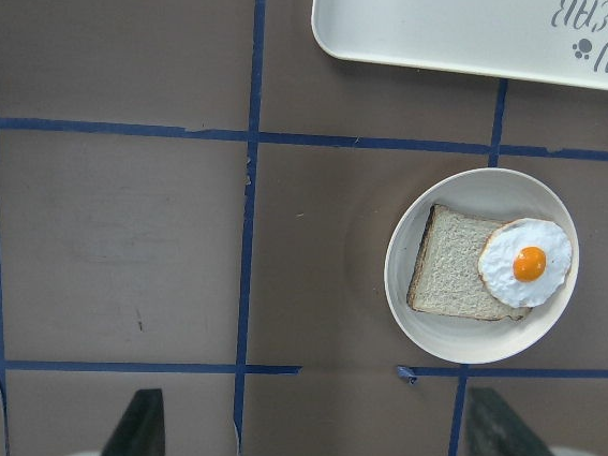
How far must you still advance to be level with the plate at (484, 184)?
About 335 mm
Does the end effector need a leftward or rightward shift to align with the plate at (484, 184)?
Right
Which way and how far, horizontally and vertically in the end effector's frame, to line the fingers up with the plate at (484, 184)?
192 mm right, 58 mm up
